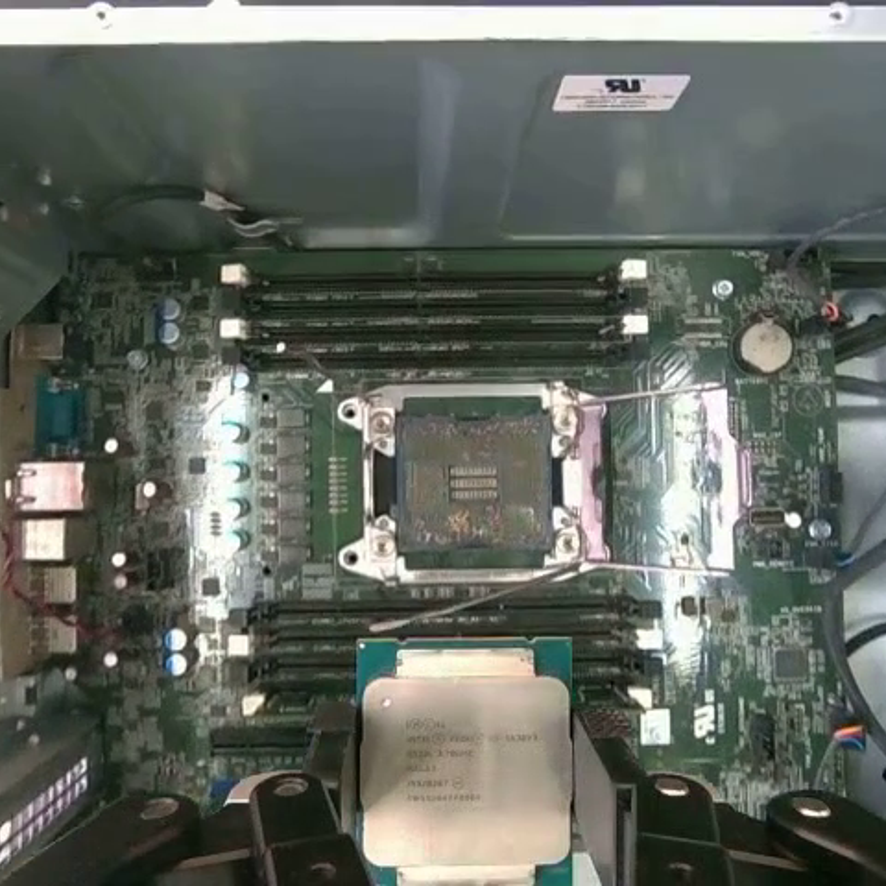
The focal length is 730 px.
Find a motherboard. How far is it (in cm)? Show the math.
Position in the image: (333, 447)
Endpoints: (73, 523), (837, 533)
Apparent span = √((837 − 73)² + (533 − 523)²) = 764 px
Real span ≈ 28.9 cm
Distance = focal length × real span ÷ apparent span = 730 × 28.9 ÷ 764 = 27.6 cm
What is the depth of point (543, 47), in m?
0.142
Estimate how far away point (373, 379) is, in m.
0.284
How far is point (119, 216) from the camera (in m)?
0.245
